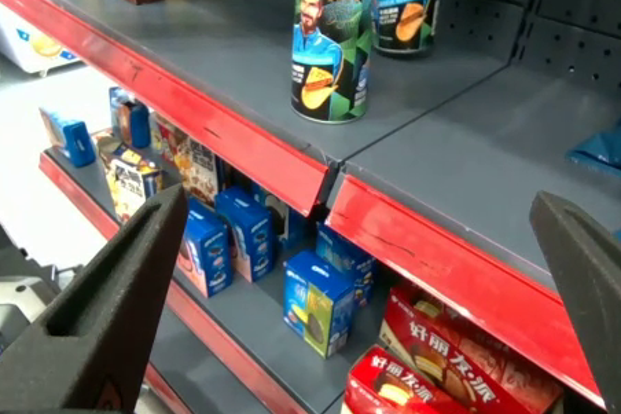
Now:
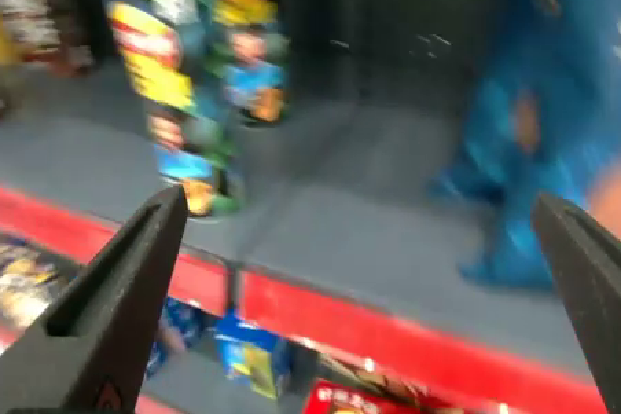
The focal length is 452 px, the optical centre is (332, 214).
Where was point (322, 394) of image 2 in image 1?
[375, 360]
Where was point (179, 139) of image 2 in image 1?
[320, 14]
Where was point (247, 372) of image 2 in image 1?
[305, 318]
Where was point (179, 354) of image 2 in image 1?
[245, 281]
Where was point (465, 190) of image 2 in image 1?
[620, 162]
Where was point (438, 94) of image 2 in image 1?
[607, 64]
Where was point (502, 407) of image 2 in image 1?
hidden
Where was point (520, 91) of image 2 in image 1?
out of view
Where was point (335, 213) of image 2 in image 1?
[459, 149]
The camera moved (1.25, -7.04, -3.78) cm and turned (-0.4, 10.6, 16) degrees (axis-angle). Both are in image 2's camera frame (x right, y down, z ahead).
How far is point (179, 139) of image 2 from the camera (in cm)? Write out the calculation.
In image 1: (320, 14)
Lens distortion: small
With the camera's turn undone = (320, 14) rotated by (0.4, -10.6, -16) degrees = (178, 27)
Disparity in y = 27 − 139 = -112 px
Pixels from centre = 27 − 214 = -187 px
Depth = (focal length × move down − pixels from centre × move ahead) / disparity = (452 × (-7.04) − (-187) × (-3.78)) / (-112) = (-3182.08 − 706.86) / (-112) = -3888.94 / (-112) = 34.7 cm
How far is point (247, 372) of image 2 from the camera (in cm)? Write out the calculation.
In image 1: (305, 318)
Lens distortion: small
With the camera's turn undone = (305, 318) rotated by (0.4, -10.6, -16) degrees = (251, 332)
Disparity in y = 332 − 372 = -40 px
Pixels from centre = 332 − 214 = 118 px
Depth = (focal length × move down − pixels from centre × move ahead) / disparity = (452 × (-7.04) − 118 × (-3.78)) / (-40) = (-3182.08 − (-446.04)) / (-40) = -2736.04 / (-40) = 68.4 cm
